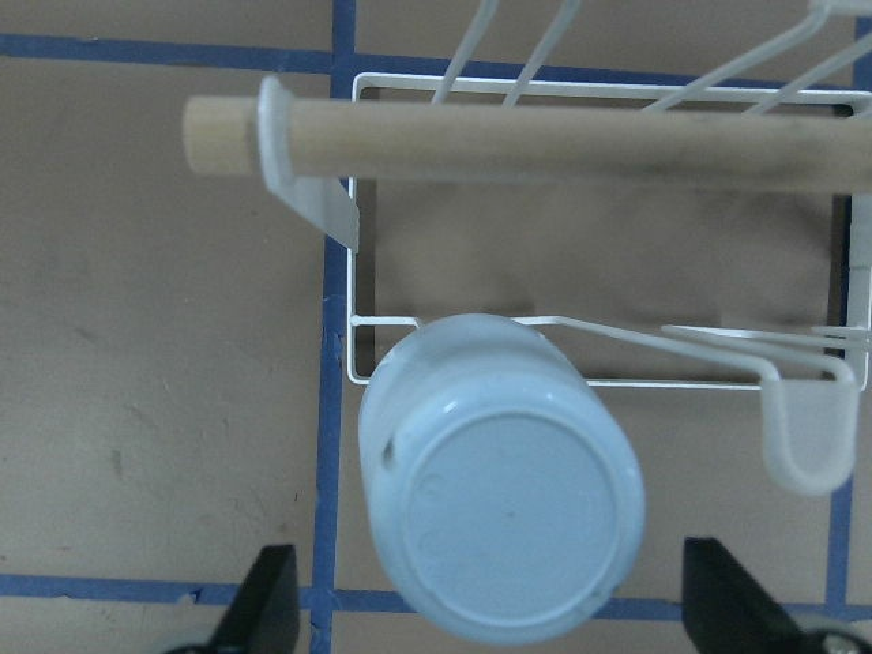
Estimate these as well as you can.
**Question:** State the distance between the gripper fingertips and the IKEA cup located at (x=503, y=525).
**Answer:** approximately 3.9 centimeters

